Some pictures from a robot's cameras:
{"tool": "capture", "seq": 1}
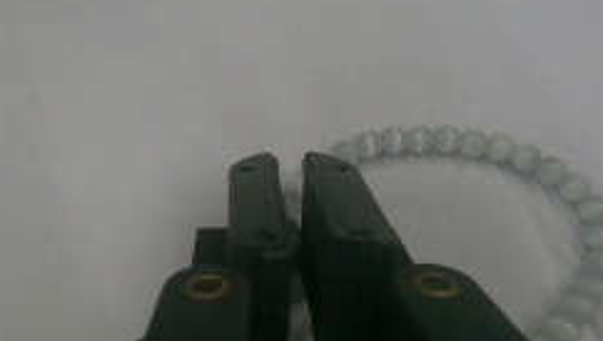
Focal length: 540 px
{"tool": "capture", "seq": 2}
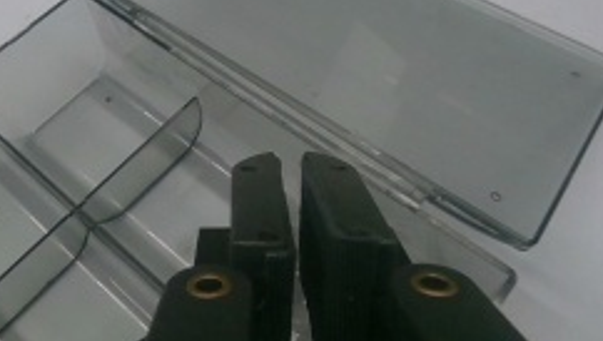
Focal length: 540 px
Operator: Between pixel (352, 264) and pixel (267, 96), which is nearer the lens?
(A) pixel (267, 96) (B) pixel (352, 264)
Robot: (B)
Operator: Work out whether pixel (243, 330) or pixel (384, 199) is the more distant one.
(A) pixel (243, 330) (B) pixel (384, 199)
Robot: (B)
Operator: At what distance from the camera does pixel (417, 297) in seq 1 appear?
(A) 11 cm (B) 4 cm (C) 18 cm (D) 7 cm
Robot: (D)
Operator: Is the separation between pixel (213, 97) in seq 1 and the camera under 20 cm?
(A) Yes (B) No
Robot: (A)
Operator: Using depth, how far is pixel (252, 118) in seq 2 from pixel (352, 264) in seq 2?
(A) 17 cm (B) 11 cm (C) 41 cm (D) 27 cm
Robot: (B)
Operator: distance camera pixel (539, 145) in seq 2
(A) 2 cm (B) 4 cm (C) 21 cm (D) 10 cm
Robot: (C)
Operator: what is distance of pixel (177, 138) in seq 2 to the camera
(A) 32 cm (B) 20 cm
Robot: (B)
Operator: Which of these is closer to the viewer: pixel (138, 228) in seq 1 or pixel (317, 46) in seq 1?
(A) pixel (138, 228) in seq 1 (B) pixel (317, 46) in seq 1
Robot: (A)
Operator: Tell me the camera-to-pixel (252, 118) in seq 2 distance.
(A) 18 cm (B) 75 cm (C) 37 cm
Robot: (A)
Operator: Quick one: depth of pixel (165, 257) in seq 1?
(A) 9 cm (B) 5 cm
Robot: (A)
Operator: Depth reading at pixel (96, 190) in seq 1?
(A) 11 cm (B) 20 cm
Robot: (A)
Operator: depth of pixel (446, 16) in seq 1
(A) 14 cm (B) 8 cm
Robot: (A)
